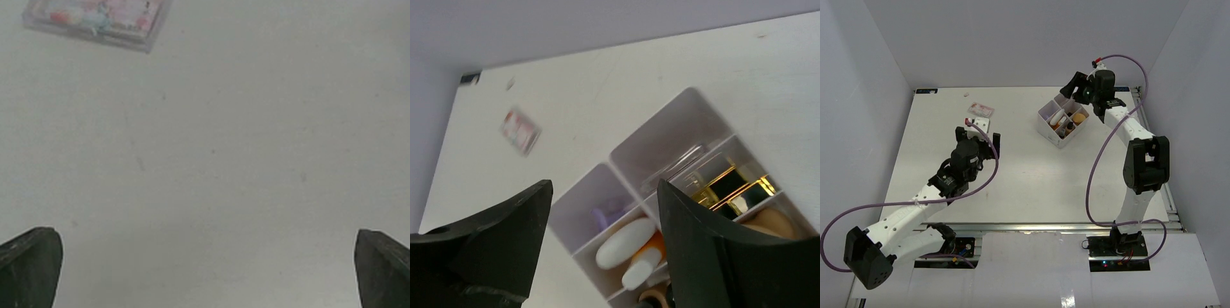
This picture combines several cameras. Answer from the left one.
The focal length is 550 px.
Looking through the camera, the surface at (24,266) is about 12.7 cm away.
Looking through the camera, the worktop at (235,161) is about 40.8 cm away.
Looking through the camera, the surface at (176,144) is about 41.9 cm away.
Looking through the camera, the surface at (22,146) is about 43.0 cm away.
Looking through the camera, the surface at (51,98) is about 44.9 cm away.
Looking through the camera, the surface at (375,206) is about 38.1 cm away.
